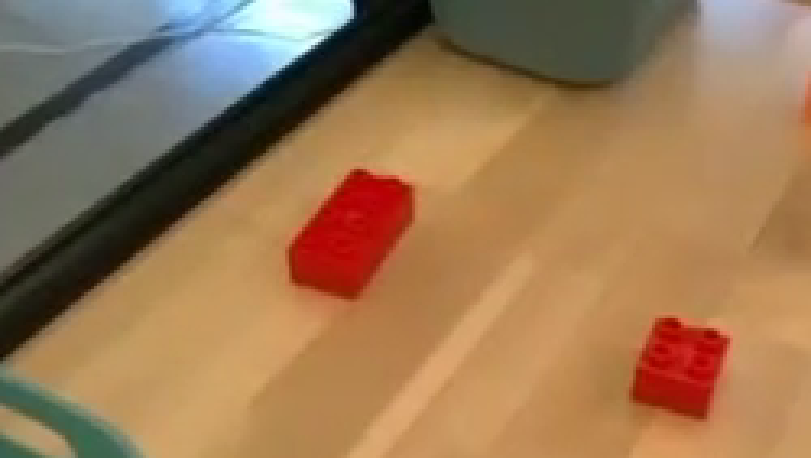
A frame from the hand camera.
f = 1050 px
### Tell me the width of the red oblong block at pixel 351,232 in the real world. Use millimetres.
Roughly 38 millimetres.

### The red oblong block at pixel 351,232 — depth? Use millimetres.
Maybe 466 millimetres.

